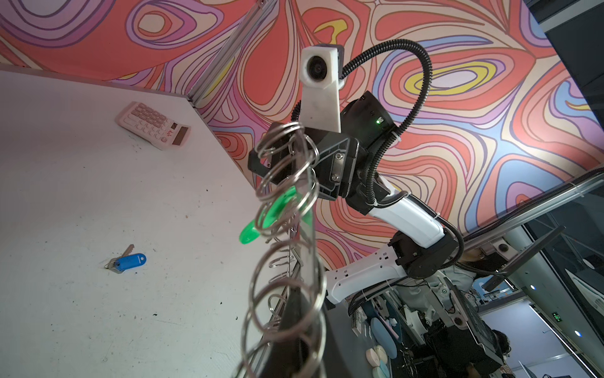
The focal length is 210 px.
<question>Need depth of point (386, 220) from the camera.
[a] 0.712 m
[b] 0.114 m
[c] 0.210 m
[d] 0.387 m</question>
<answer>d</answer>
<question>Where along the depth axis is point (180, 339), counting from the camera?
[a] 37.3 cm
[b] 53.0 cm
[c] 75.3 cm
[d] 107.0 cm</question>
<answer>a</answer>
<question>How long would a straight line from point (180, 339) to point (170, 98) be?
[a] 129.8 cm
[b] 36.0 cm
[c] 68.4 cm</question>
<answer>c</answer>
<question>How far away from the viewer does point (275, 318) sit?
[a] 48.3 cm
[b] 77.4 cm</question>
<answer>a</answer>
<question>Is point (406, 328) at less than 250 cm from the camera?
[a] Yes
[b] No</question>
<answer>a</answer>
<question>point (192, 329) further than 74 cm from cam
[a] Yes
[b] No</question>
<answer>b</answer>
